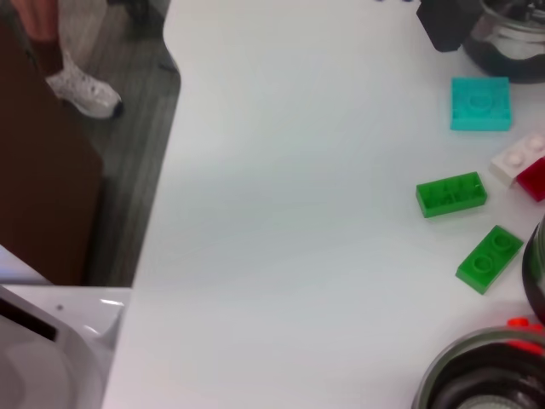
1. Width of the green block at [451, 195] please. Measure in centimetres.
1.8 cm
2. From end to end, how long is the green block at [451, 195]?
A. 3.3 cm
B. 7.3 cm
A.
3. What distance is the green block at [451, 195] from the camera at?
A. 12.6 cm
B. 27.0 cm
B.
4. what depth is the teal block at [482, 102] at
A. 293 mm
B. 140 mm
A.
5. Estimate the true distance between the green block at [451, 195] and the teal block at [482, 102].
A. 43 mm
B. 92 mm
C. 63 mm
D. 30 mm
C.
